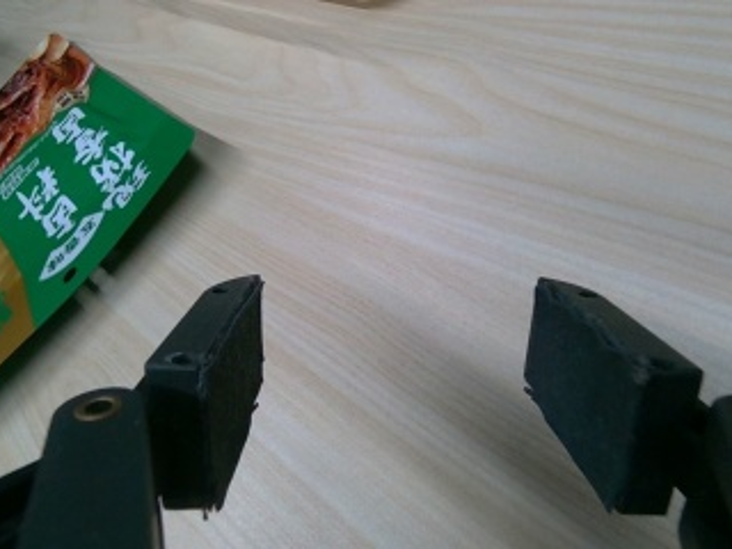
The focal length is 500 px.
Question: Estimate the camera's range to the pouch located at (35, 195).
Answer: 24.9 centimetres

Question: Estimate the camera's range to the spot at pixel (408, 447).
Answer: 14.2 centimetres

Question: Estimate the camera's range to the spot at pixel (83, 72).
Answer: 29.2 centimetres

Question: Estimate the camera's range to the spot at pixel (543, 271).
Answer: 15.0 centimetres

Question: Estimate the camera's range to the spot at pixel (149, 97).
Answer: 26.9 centimetres

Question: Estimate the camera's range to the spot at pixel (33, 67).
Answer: 32.0 centimetres

